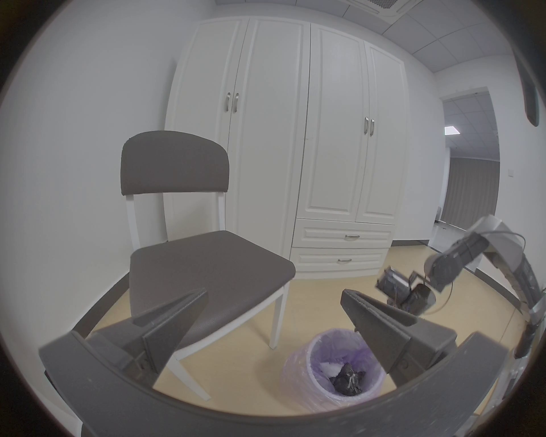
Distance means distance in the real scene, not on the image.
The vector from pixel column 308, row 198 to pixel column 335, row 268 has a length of 55.2cm.
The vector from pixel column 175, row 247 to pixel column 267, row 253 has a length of 28.8cm.
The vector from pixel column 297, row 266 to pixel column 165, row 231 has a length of 107.8cm.
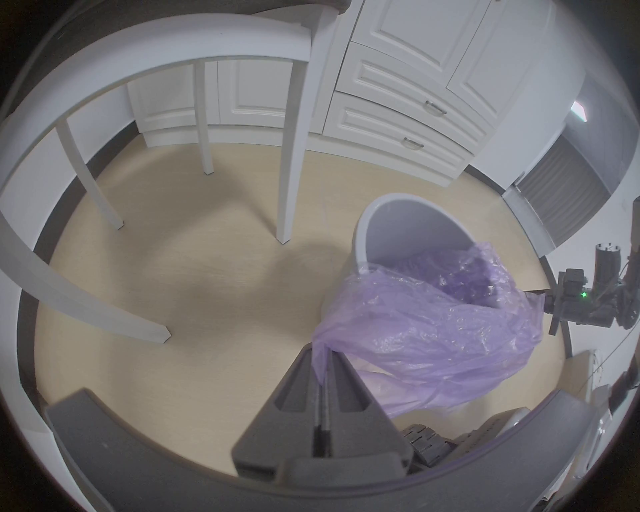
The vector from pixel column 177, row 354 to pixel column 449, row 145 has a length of 119.4cm.
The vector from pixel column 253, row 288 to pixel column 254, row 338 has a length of 10.1cm.
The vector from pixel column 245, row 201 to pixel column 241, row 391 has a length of 45.3cm.
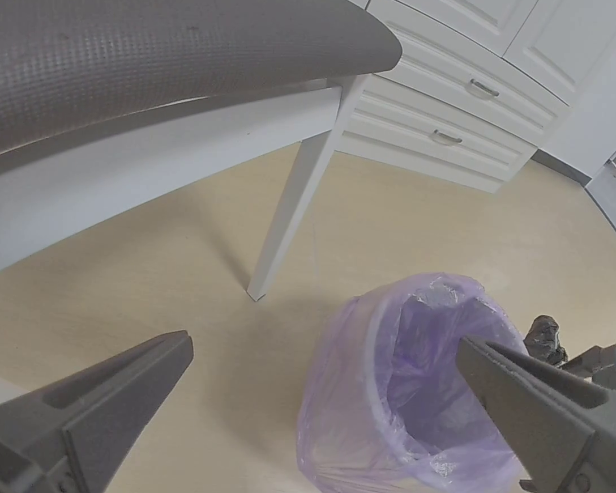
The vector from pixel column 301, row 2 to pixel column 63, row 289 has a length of 50.9cm.
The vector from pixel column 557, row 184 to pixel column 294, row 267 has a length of 197.5cm.
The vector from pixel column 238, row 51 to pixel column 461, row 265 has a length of 78.5cm.
